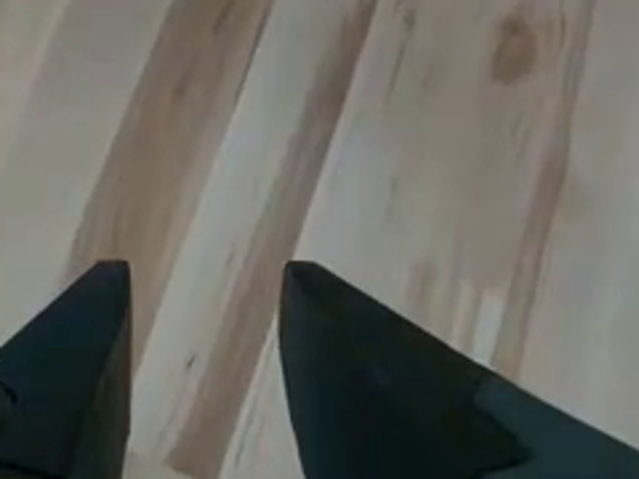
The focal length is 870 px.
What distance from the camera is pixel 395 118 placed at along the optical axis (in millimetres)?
389

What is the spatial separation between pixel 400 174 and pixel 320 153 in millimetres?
35

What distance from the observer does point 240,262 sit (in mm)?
361

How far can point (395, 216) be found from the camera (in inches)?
14.92

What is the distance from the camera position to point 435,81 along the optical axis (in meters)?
0.40

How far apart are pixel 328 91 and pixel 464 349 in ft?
0.40

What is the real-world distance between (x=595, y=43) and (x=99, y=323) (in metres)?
0.38

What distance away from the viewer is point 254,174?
0.37 metres

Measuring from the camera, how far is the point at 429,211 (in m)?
0.38

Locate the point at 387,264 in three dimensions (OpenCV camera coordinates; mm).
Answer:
(26, 10, 374)

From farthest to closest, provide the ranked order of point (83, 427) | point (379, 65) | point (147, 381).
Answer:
point (379, 65)
point (147, 381)
point (83, 427)

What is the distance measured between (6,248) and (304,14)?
17.0 centimetres

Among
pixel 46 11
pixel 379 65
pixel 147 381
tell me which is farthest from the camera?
pixel 379 65

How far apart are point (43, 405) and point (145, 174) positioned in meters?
0.30

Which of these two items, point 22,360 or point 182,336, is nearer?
point 22,360

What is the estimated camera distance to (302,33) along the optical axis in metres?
0.39

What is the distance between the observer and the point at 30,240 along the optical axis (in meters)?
0.34

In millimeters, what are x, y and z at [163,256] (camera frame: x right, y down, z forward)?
(-64, 7, 355)

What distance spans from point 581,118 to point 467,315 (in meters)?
0.11

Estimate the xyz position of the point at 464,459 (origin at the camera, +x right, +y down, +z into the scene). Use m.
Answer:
(0.010, 0.015, 0.066)

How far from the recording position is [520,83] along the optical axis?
40.5 centimetres

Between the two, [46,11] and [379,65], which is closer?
[46,11]

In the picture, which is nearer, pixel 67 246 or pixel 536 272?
pixel 67 246
